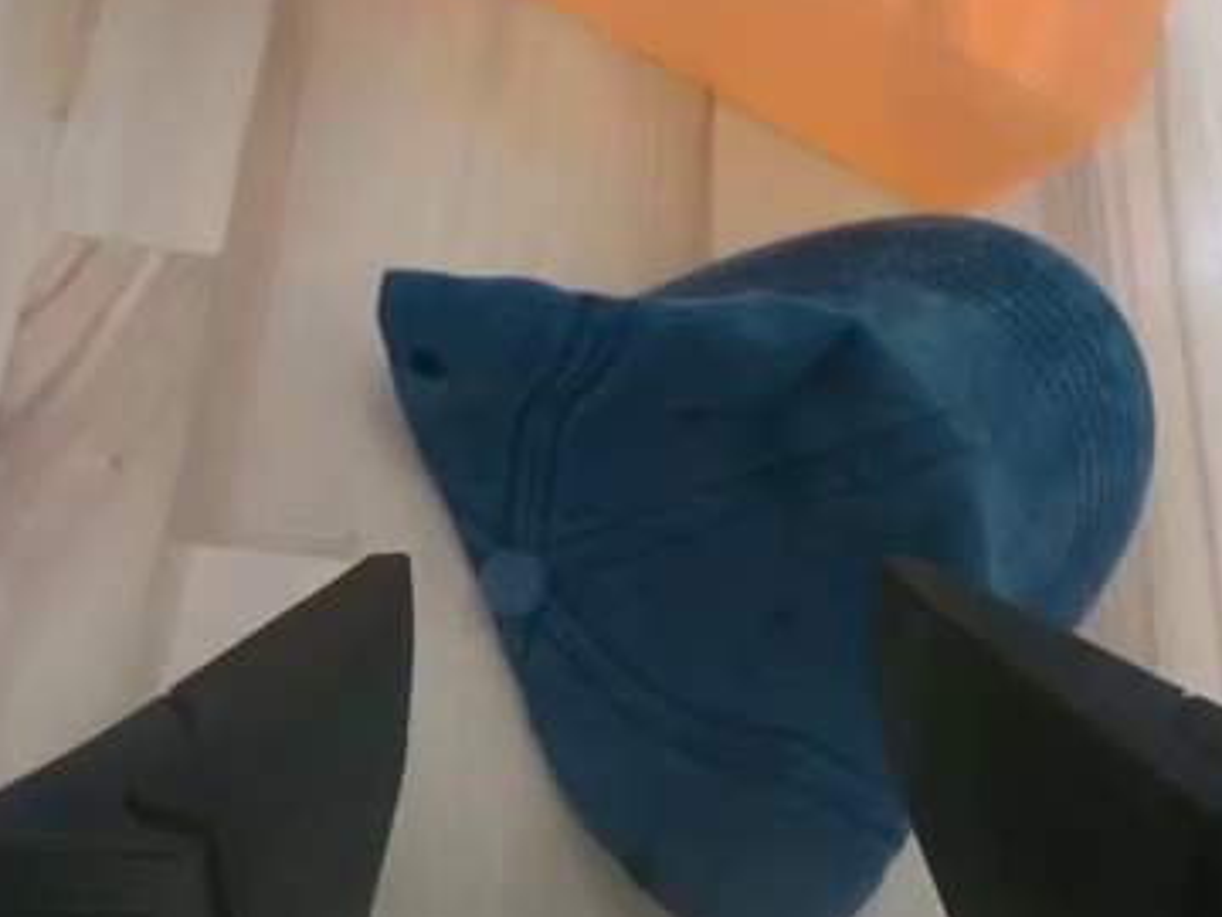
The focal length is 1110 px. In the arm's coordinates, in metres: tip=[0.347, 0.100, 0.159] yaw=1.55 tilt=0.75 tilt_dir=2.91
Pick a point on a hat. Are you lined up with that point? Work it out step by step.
Hat: pixel (863, 402)
Spot straight below the gripper: (464, 748)
Gap right in the picture ≈ 0.082 m
Gap up in the picture ≈ 0.072 m
Picture right, in the arm's axes = (cos(yaw), sin(yaw)) = (cos(1.55), sin(1.55)) = (0.021, 1.000)
Picture up, in the arm's axes = (-sin(yaw), cos(yaw)) = (-1.000, 0.021)
Move = gap right · picture right + gap up · picture up = 0.082 · (0.021, 1.000) + 0.072 · (-1.000, 0.021) = (-0.070, 0.084) m
Goal = tip + move = (0.347, 0.100) + (-0.070, 0.084) = (0.277, 0.184) m
Distance to move = √((-0.070)² + 0.084²) = 0.109 m
Lined up (within 0.02 m)? 0.109 ≥ 0.02, so no
